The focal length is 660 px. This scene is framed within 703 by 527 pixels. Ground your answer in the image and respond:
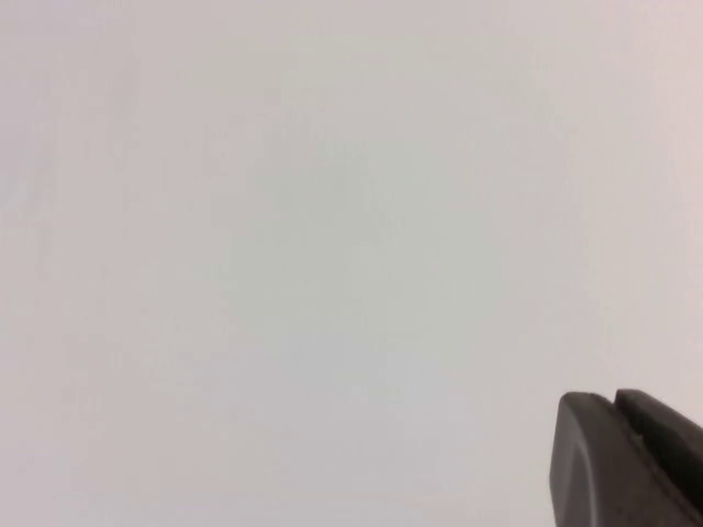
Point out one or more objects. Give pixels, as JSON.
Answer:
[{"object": "blank wall", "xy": [330, 240]}]

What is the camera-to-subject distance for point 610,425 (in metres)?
0.096
